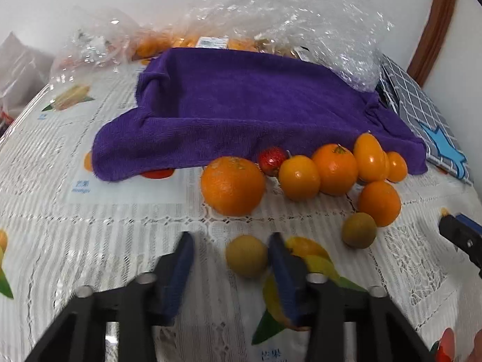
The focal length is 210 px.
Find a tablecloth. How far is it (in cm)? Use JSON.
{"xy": [60, 220], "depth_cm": 11.8}
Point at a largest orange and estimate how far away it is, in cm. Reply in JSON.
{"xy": [232, 185], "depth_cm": 12.6}
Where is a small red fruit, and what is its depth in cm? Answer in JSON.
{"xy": [271, 160], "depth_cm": 16.2}
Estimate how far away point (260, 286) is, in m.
0.11
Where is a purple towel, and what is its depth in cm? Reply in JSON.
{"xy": [248, 105], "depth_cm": 23.3}
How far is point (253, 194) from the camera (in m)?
0.13
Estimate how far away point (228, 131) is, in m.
0.15
